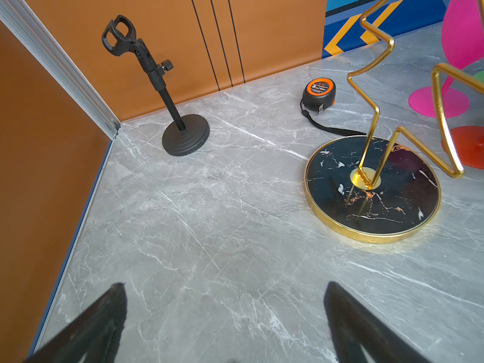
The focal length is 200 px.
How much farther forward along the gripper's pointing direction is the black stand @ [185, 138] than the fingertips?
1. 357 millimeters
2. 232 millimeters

1

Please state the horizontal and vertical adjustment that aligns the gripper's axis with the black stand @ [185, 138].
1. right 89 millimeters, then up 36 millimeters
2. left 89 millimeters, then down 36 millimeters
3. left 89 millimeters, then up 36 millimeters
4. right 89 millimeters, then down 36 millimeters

2

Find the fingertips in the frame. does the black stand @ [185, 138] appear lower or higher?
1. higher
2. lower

1

